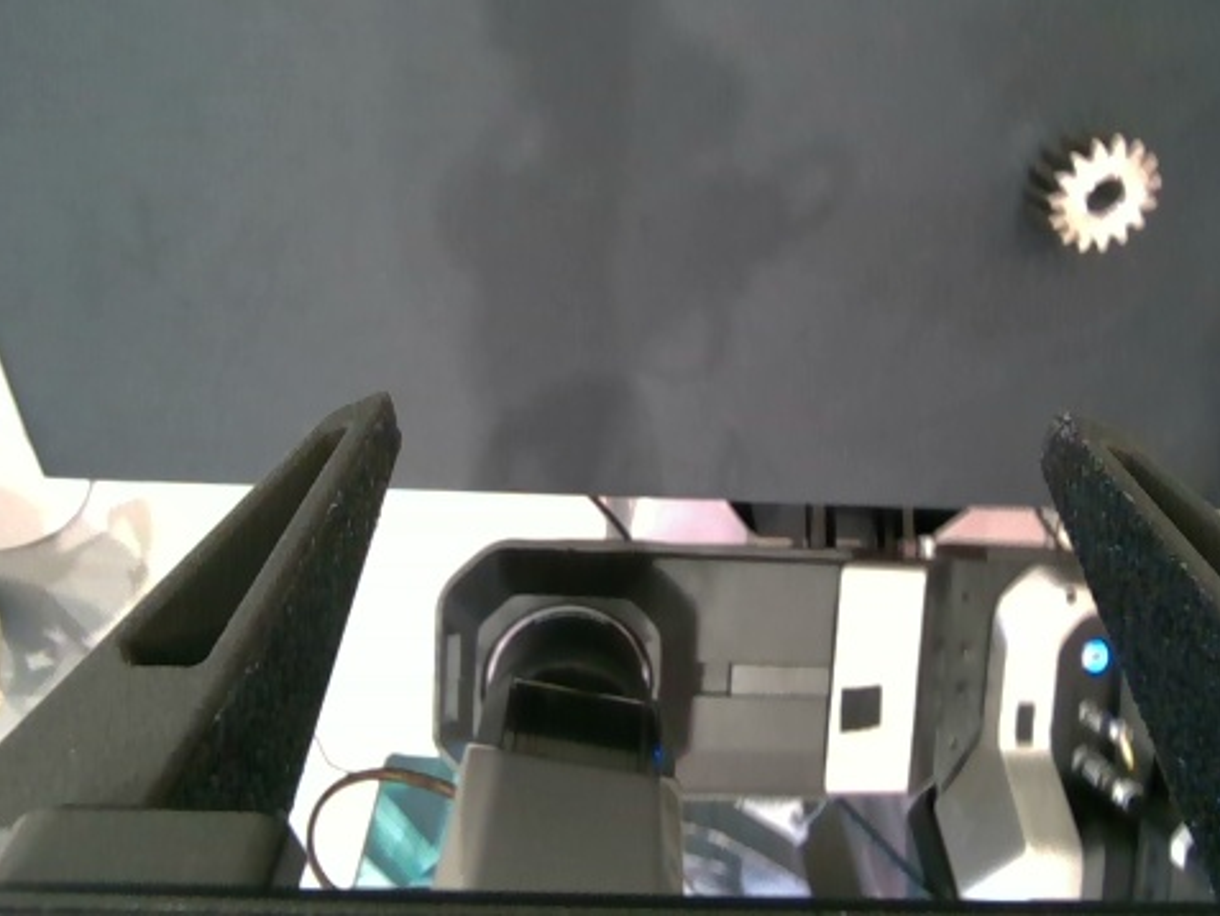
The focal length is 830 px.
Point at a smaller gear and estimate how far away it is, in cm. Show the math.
Position in the image: (1098, 182)
Endpoints: (1060, 151), (1138, 229)
Apparent size = sqrt((1138 - 1060)^2 + (229 - 151)^2) = 110 px
Actual size ≈ 4.4 cm
Distance = focal length * actual size / apparent size = 830 * 4.4 / 110 = 33.2 cm
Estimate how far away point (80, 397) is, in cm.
36.6
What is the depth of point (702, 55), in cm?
30.6
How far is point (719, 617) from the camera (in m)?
0.481
